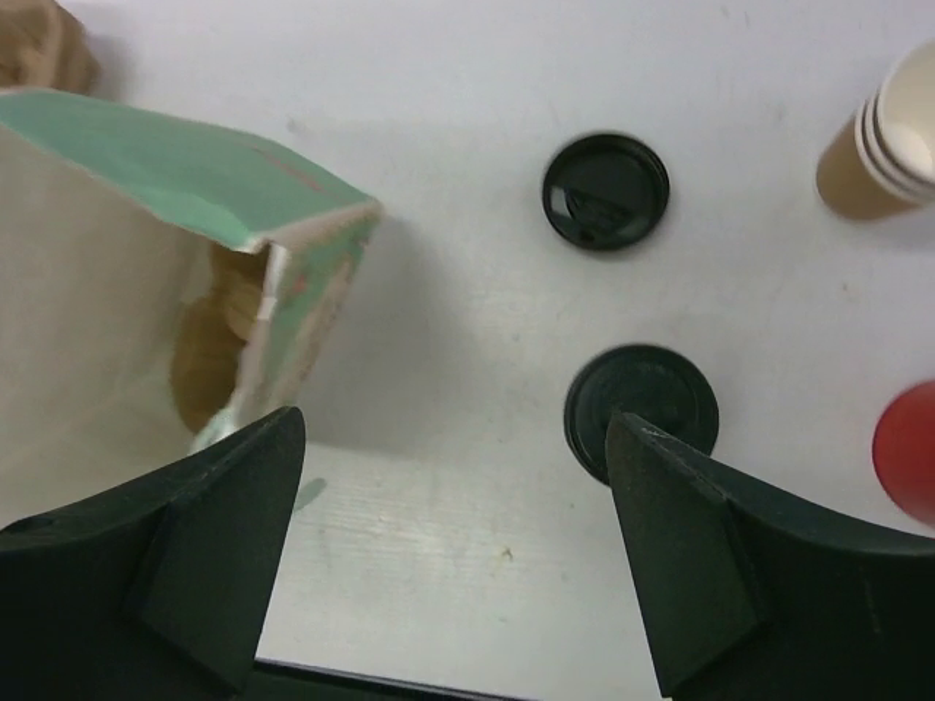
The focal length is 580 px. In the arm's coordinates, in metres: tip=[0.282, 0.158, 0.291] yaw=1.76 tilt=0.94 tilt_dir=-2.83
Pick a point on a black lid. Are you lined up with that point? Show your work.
Black lid: at (605, 186)
Going straight down, the gripper lands at: (522, 396)
Error right in the image: about 0.063 m
Error up in the image: about 0.158 m
Image right, in the arm's axes = (cos(yaw), sin(yaw)) = (cos(1.76), sin(1.76)) = (-0.188, 0.982)
Image up, in the arm's axes = (-sin(yaw), cos(yaw)) = (-0.982, -0.188)
Move = error right * image right + error up * image up = 0.063 * (-0.188, 0.982) + 0.158 * (-0.982, -0.188) = (-0.167, 0.032) m
Target = tip + move = (0.282, 0.158) + (-0.167, 0.032) = (0.115, 0.190) m
Length of the move = sqrt((-0.167)^2 + 0.032^2) = 0.170 m
Lined up (within 0.02 m)? 0.170 >= 0.02, so no
